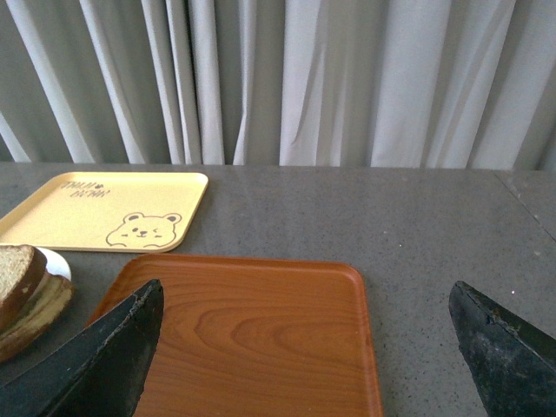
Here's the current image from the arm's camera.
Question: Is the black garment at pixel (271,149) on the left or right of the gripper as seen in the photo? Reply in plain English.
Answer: The camera can't see the black garment from here.

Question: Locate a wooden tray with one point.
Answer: (244,322)

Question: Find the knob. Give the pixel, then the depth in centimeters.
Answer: I don't see any knob in this image.

